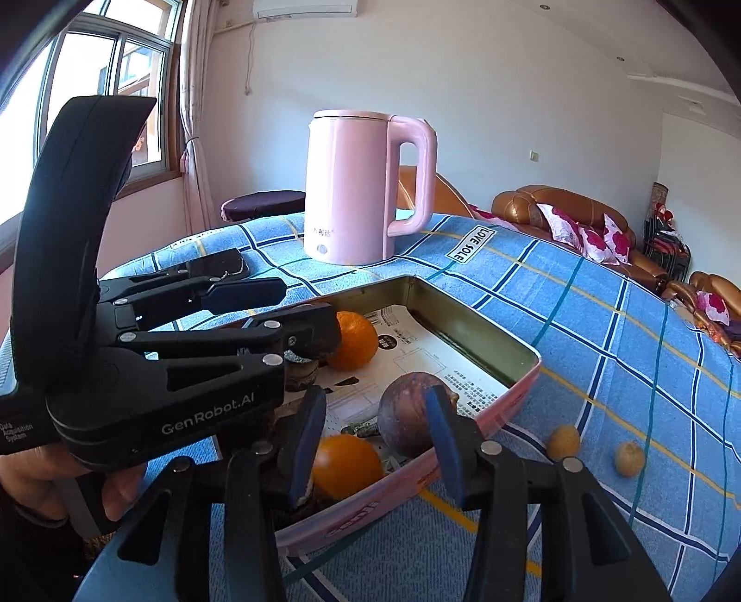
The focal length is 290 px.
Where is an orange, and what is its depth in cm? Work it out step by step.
Pixel: (359, 346)
Edges: (349, 370), (360, 314)
Size in pixels = sqrt((360 - 349)^2 + (370 - 314)^2) = 57 px
Real size ≈ 4.2 cm
Depth = focal length * real size / size in pixels = 290 * 4.2 / 57 = 21.4 cm
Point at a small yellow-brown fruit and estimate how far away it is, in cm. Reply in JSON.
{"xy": [564, 442], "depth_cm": 14.3}
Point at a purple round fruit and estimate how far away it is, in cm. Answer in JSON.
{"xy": [402, 415], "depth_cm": 13.5}
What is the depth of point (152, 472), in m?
0.121
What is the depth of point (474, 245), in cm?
39.2
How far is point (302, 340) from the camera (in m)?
0.131
